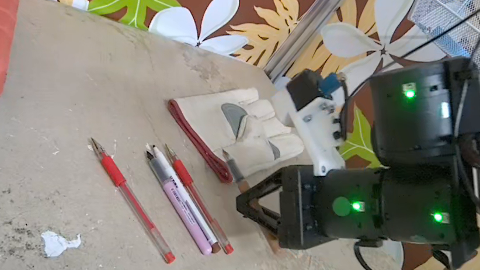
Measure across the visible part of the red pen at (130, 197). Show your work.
Physical size ≈ 13.8 cm
Edge pixels: (91, 138), (172, 261)
Size in pixels = √((172 - 91)² + (261 - 138)²) = 147 px
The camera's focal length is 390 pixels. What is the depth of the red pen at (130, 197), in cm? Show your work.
Depth = focal length × physical size / size in pixels = 390 × 13.8 / 147 = 36.6 cm
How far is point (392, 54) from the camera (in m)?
0.732
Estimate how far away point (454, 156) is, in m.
0.266
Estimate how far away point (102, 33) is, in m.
0.524
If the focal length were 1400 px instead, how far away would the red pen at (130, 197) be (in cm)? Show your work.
Depth = focal length × physical size / size in pixels = 1400 × 13.8 / 147 = 131.4 cm
